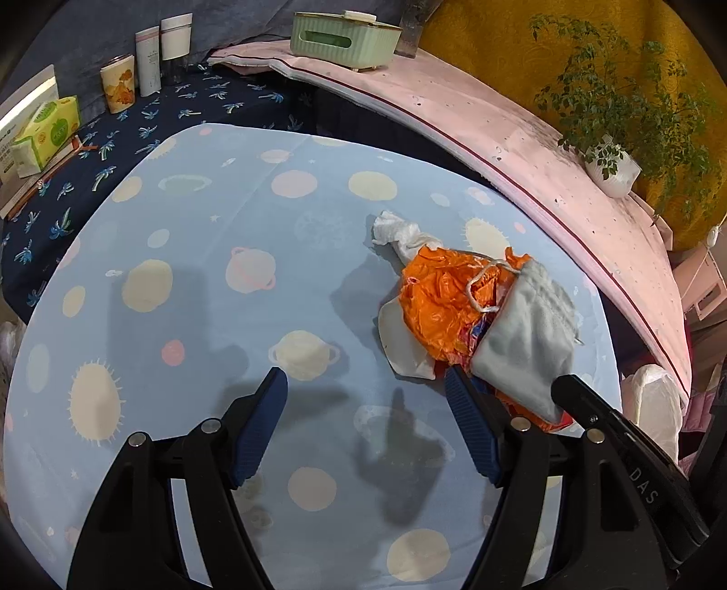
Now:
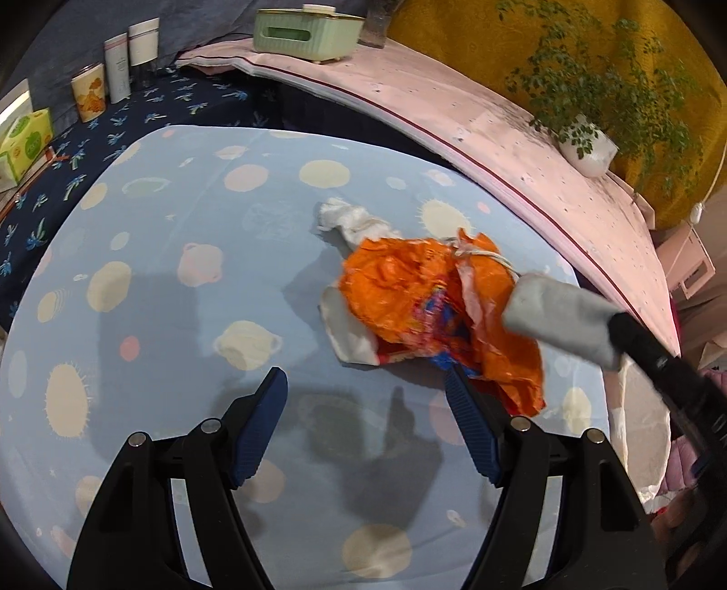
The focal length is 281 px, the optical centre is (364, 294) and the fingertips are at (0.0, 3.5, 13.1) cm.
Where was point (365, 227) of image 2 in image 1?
[419, 244]
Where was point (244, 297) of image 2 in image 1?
[299, 306]
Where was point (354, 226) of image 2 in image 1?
[409, 242]
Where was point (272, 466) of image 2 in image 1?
[324, 474]
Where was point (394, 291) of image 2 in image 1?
[446, 309]
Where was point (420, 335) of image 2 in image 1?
[463, 357]
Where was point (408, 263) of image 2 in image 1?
[462, 282]
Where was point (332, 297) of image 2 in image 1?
[392, 311]
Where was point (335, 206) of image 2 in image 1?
[388, 220]
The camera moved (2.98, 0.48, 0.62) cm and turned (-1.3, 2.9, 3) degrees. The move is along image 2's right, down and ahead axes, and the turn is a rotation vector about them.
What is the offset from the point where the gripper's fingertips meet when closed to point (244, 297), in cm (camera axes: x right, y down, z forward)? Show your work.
Match in image 1: (299, 306)
Lens distortion: too large to triangulate
Estimated depth ≈ 18.7 cm
Right of the camera ≈ -8.5 cm
Down from the camera ≈ 0.2 cm
Offset = (right, down, depth) − fingertips = (-8.5, 0.2, 18.7) − (0.0, 3.5, 13.1) = (-8.5, -3.3, 5.6) cm
Between the fingers? no
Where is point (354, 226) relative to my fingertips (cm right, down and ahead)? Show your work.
Match in image 1: (409, 242)
Lens distortion: small
With the camera's turn undone = (409, 242) rotated by (1.3, -2.9, -3) degrees = (392, 234)
Parallax in x = 392 − 354 = 38 px
Pixels from centre = 392 − 364 = 28 px
Depth = (focal length × move right − pixels from centre × move ahead) / parallax = (281 × 2.98 − 28 × 0.62) / 38 = (837.38 − 17.36) / 38 = 820.02 / 38 = 21.6 cm
Right of the camera = (x − centre x) × depth / focal length = (354 − 364) × 21.6 / 281 = -0.8 cm
Down from the camera = (y − centre y) × depth / focal length = (226 − 294) × 21.6 / 281 = -5.2 cm
Offset = (right, down, depth) − fingertips = (-0.8, -5.2, 21.6) − (0.0, 3.5, 13.1) = (-0.8, -8.7, 8.5) cm
Between the fingers? no
